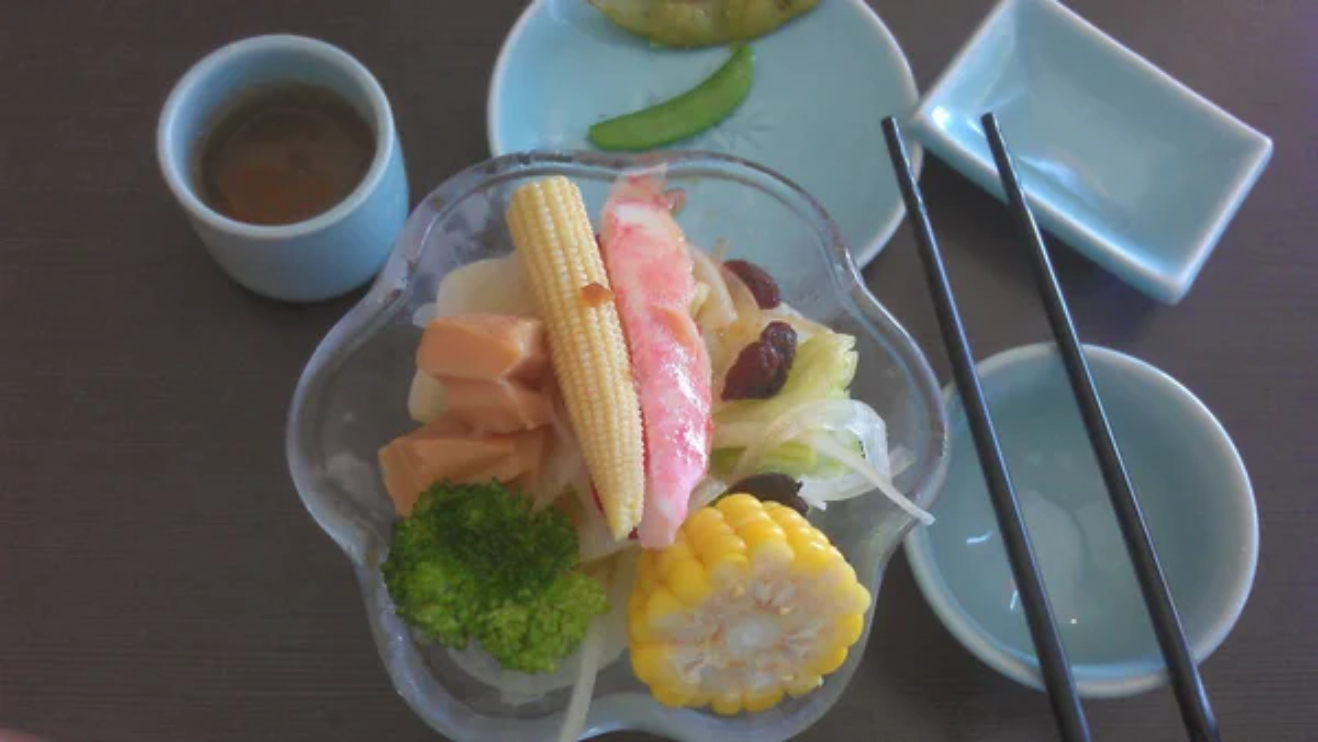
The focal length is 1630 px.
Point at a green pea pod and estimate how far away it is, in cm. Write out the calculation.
Position in the image: (682, 110)
Edges: (600, 148), (752, 75)
Size in pixels = √((752 − 600)² + (148 − 75)²) = 169 px
Real size ≈ 4.9 cm
Depth = focal length × real size ÷ size in pixels = 1630 × 4.9 ÷ 169 = 47.3 cm
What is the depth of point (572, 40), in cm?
48.7
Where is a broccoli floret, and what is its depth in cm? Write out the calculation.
Position in the image: (490, 576)
Edges: (396, 525), (587, 626)
Size in pixels = √((587 − 396)² + (626 − 525)²) = 216 px
Real size ≈ 4.7 cm
Depth = focal length × real size ÷ size in pixels = 1630 × 4.7 ÷ 216 = 35.5 cm
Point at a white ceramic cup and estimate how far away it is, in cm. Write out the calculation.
Position in the image: (321, 235)
Edges: (222, 47), (348, 290)
Size in pixels = √((348 − 222)² + (290 − 47)²) = 274 px
Real size ≈ 7.0 cm
Depth = focal length × real size ÷ size in pixels = 1630 × 7.0 ÷ 274 = 41.6 cm
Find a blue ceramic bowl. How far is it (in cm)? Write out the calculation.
Position in the image: (1086, 521)
Edges: (910, 560), (1248, 490)
Size in pixels = √((1248 − 910)² + (560 − 490)²) = 345 px
Real size ≈ 9.2 cm
Depth = focal length × real size ÷ size in pixels = 1630 × 9.2 ÷ 345 = 43.5 cm
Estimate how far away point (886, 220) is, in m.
0.458
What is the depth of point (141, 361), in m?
0.441
